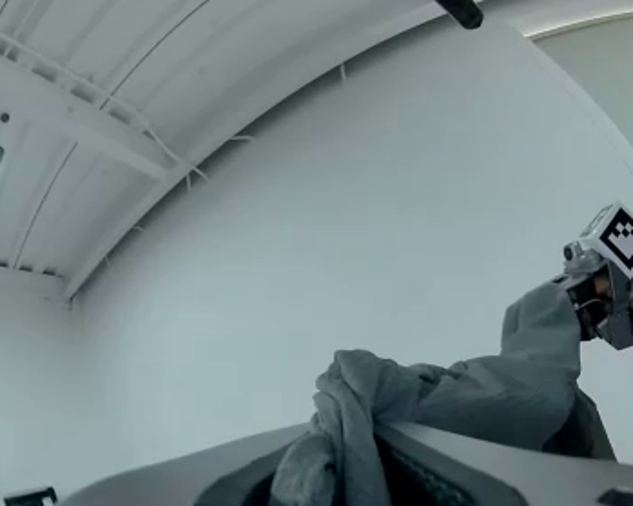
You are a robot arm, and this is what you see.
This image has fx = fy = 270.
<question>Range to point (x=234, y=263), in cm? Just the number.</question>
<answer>145.9</answer>
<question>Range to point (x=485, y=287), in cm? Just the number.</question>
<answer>89.3</answer>
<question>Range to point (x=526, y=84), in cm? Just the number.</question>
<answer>97.6</answer>
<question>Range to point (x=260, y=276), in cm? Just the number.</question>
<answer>136.2</answer>
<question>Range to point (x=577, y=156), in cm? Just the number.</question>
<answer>81.9</answer>
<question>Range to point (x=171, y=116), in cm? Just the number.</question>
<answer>149.6</answer>
